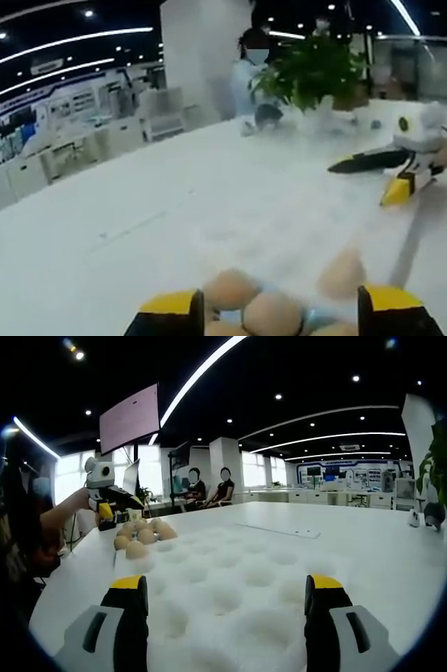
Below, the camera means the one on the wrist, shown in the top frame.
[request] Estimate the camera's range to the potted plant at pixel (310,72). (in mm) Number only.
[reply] 673
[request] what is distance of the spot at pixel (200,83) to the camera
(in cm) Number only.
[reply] 321.3
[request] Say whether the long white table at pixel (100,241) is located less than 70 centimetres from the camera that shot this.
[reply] yes
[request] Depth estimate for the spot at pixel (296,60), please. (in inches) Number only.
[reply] 28.3
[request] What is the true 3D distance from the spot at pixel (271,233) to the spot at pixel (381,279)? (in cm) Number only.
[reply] 13.8
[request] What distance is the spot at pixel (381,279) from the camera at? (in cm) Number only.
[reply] 16.8
